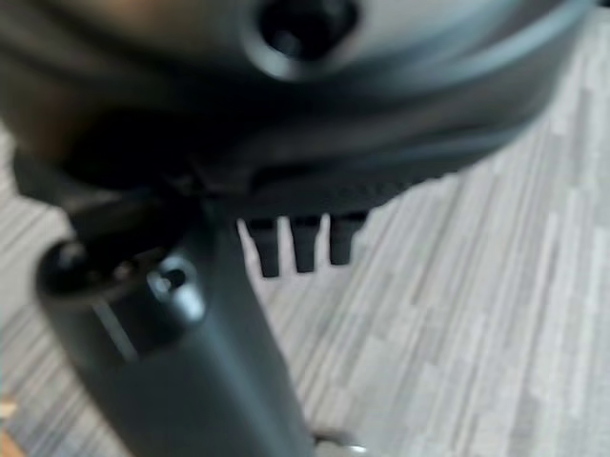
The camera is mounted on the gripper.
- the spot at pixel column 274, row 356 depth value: 3.0 in
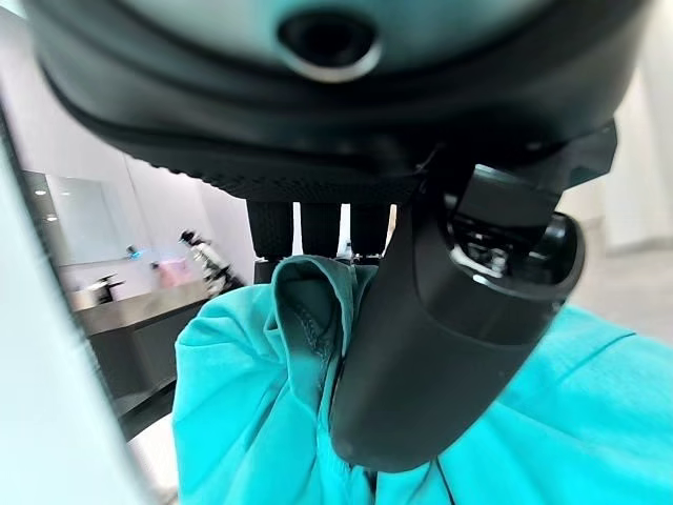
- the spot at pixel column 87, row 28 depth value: 1.5 in
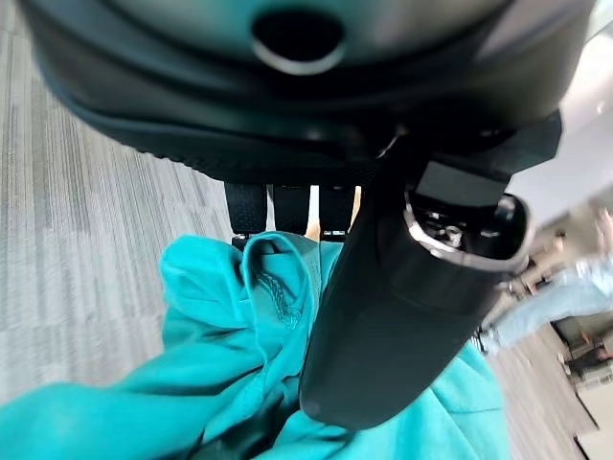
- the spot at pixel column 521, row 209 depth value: 2.2 in
